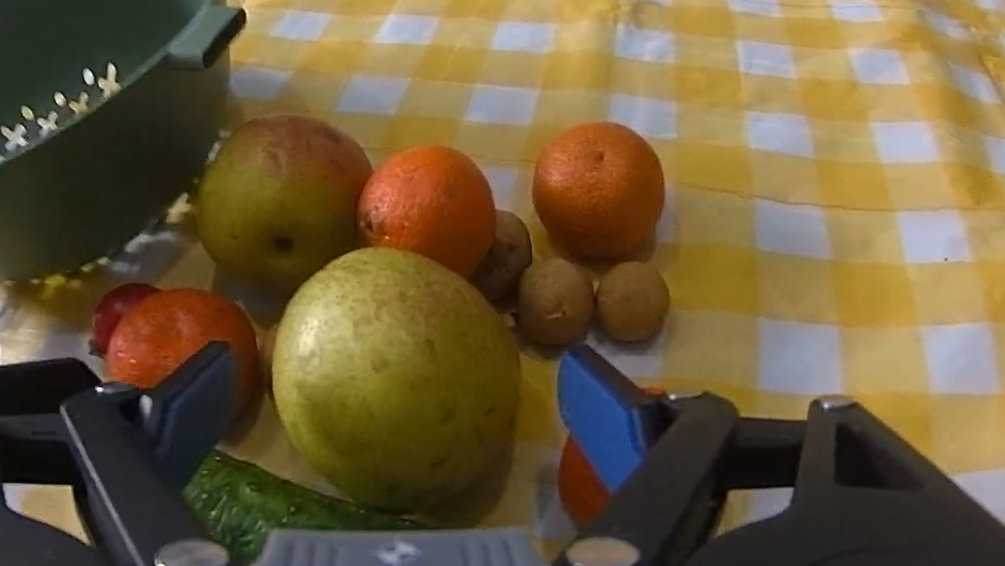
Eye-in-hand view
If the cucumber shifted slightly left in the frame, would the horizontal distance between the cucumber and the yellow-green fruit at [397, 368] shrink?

no

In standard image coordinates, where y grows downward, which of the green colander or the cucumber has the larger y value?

the cucumber

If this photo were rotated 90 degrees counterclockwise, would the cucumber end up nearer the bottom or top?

bottom

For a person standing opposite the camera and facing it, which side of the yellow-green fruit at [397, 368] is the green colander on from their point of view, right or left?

right

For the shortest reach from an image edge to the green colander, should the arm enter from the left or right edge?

left

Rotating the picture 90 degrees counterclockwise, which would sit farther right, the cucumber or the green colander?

the cucumber

